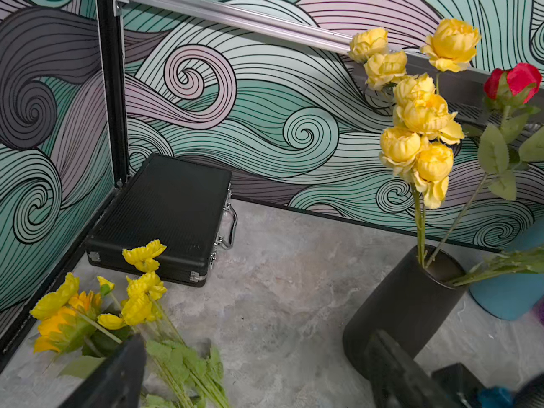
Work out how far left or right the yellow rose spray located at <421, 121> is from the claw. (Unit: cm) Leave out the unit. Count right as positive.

17.4

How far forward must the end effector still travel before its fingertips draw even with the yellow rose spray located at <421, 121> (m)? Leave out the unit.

0.229

